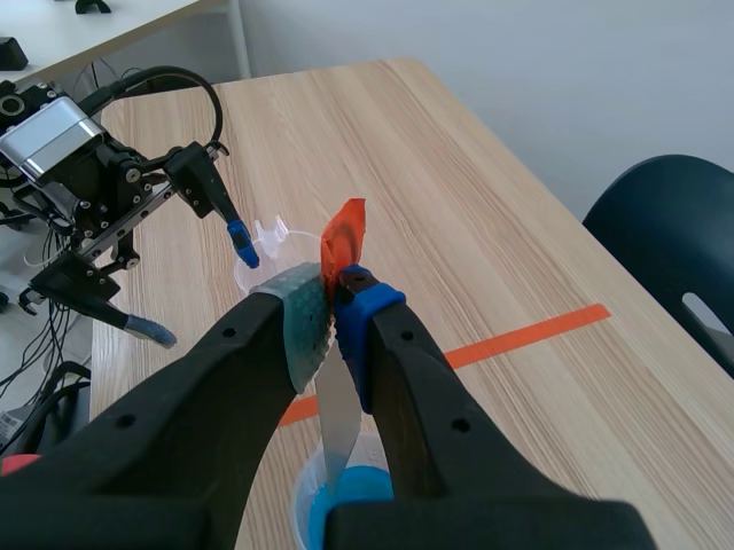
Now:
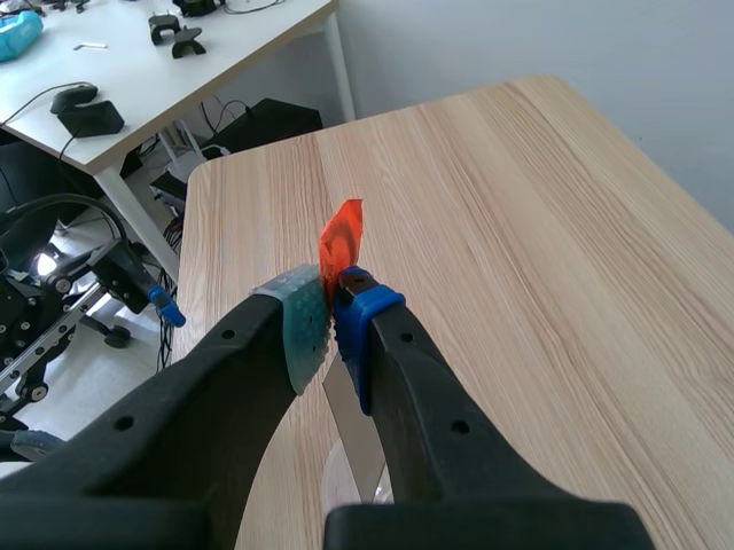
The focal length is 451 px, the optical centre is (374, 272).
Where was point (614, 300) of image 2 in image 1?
[443, 198]
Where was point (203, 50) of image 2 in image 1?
[108, 10]
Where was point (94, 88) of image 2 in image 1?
out of view
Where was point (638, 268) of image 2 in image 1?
[461, 180]
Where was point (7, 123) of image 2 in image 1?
out of view
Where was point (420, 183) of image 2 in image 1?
[309, 124]
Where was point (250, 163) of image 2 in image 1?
[162, 103]
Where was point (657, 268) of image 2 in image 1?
[473, 181]
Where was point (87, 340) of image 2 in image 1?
out of view
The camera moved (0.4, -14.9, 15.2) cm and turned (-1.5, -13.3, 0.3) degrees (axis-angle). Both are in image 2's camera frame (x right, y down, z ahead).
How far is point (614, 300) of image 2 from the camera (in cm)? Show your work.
Same point in image 1: (443, 198)
Lens distortion: small
Without the rotation = (443, 198) rotated by (1.5, 13.3, -0.3) degrees = (556, 180)
Shift in y = 180 - 300 = -120 px
Pixels from centre = 180 - 272 = -92 px
Depth = (focal length · move down - pixels from centre · move ahead) / shift = (451 · (-14.9) - (-92) · 15.2) / (-120) = (-6719.9 - (-1398.4)) / (-120) = -5321.5 / (-120) = 44.3 cm
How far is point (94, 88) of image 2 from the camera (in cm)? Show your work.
Same point in image 1: out of view, so can't triangulate
Depth by eye ≈ 88.1 cm
